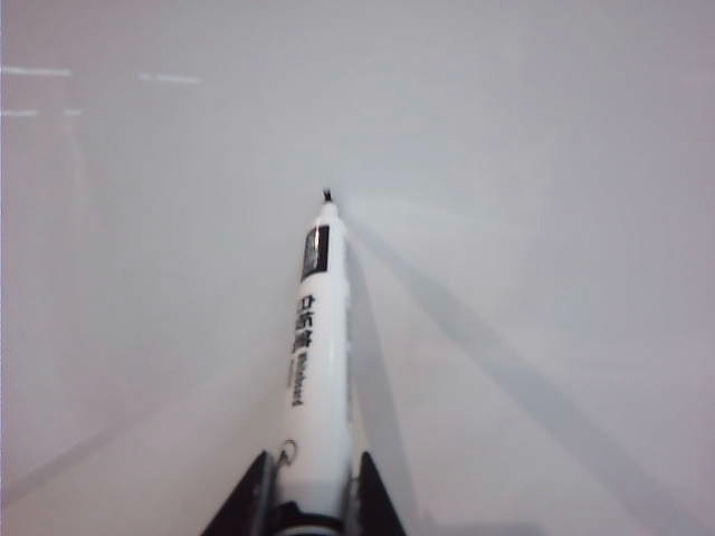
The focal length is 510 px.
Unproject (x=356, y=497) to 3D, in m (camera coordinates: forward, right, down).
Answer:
(0.085, -0.001, 0.038)

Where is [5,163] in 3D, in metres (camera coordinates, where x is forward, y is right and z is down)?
(0.278, -0.196, -0.056)

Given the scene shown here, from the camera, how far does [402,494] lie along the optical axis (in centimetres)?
21.0

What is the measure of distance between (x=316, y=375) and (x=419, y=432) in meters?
0.106

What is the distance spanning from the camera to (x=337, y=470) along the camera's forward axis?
91mm

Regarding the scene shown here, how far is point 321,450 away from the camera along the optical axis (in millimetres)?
93

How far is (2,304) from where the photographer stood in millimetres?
305

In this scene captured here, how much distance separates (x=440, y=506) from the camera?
0.204 metres

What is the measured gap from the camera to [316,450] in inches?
3.63

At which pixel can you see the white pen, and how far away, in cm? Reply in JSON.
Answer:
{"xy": [313, 367], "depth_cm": 10.8}

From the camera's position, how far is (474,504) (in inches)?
7.85

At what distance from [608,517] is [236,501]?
15.2cm

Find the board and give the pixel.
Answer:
(559, 168)

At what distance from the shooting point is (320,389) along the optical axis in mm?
104
